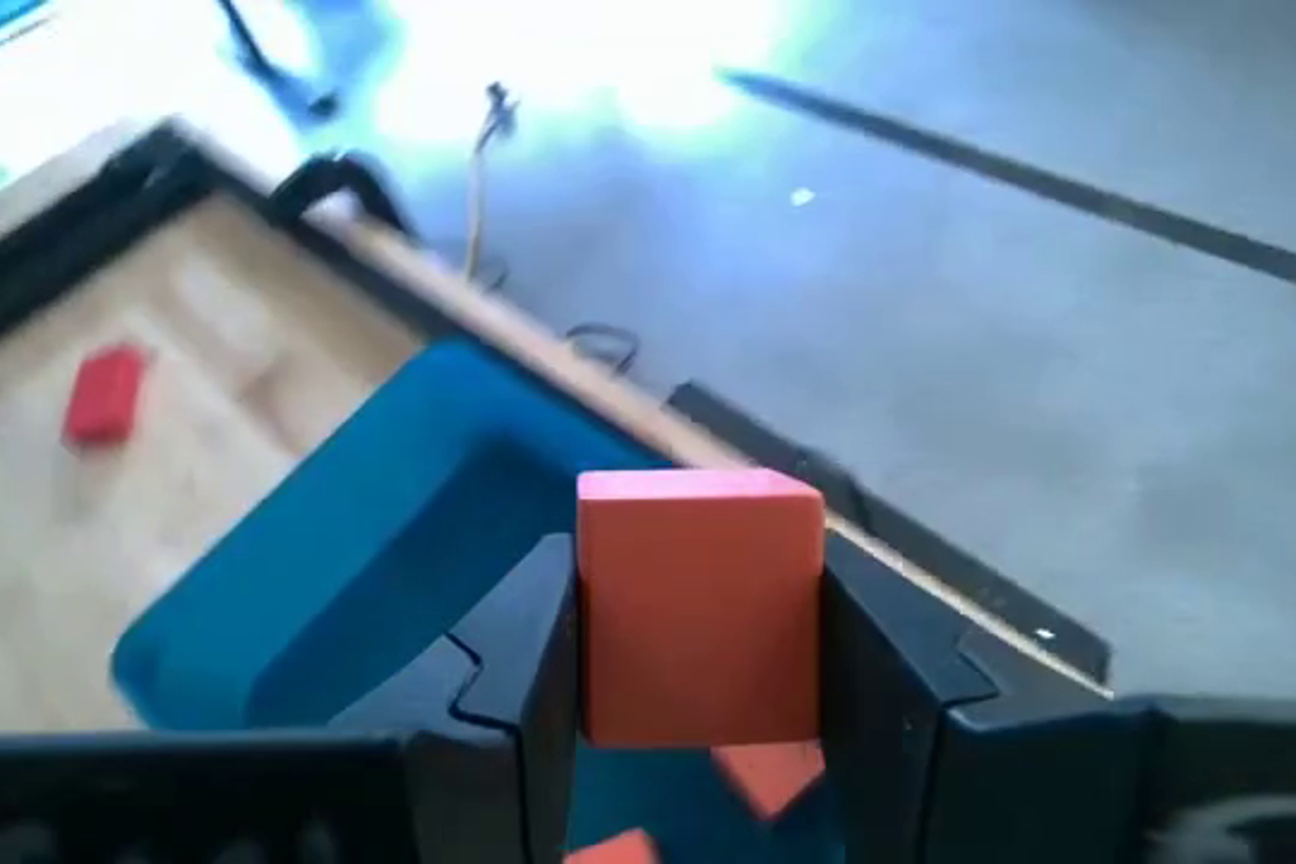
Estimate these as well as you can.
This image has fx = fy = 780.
Suppose a leash fixed at the camera lets a toy go as far as the red block at [106, 385] at most. Could the toy get to the orange block at [699, 541]? yes
To crop the red block at [106, 385] out of this picture while leaving the orange block at [699, 541] in, which edge, right or left, should the crop come from? left
If a strip of tape covers one side edge of the picture far enough to hide the red block at [106, 385] but not the orange block at [699, 541], which edge is it on: left or right? left
If the two objects were slid sideways until they lined up along the camera's line of sight, which would block the other from view, the orange block at [699, 541] or the red block at [106, 385]? the orange block
